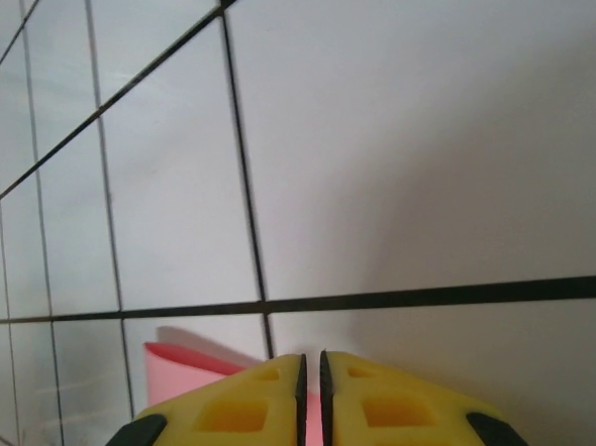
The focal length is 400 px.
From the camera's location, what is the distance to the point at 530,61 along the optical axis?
0.07 m

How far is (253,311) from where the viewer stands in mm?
128

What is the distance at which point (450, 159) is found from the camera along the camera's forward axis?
85mm

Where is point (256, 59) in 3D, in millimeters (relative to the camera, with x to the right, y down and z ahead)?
(-13, -51, 124)

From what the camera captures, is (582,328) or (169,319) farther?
(169,319)

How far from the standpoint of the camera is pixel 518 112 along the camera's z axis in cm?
7.6

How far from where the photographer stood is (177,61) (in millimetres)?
152

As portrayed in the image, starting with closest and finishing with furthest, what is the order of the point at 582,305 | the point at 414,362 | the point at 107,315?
the point at 582,305, the point at 414,362, the point at 107,315

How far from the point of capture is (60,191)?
23.7 cm

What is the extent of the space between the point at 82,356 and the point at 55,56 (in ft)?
0.58

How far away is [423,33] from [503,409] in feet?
0.27

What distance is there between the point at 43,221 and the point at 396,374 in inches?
10.19

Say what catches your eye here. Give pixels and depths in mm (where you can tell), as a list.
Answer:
- thin slit (311, 361)
- paper (180, 373): 148 mm

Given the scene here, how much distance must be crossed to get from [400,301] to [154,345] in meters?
0.12

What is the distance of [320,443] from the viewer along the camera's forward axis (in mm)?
102

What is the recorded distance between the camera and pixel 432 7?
87mm

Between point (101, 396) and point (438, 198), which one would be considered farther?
point (101, 396)

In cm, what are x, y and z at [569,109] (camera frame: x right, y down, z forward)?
(4.9, -2.0, 7.0)
